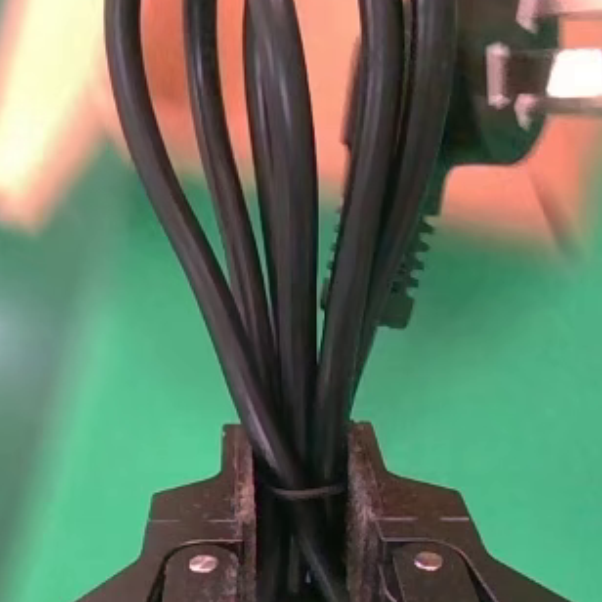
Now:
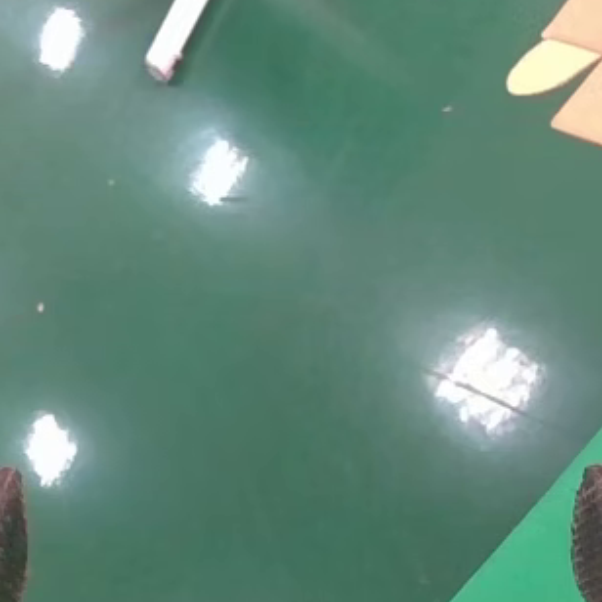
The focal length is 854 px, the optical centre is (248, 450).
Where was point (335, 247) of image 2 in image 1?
out of view
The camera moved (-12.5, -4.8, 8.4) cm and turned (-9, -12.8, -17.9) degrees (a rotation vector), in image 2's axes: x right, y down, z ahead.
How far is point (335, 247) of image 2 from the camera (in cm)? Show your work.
In image 1: out of view, so can't triangulate
Estimated depth ≈ 41.6 cm
